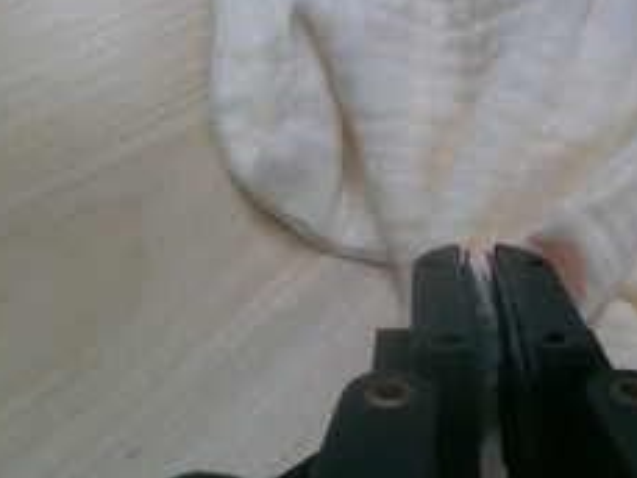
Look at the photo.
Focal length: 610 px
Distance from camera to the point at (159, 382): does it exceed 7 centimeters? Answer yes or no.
Yes
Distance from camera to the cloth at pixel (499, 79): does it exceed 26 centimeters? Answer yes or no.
No
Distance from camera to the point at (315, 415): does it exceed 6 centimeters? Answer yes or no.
Yes
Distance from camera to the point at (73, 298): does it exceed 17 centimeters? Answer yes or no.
No
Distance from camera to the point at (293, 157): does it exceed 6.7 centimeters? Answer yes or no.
Yes
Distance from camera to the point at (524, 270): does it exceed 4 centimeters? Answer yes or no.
Yes
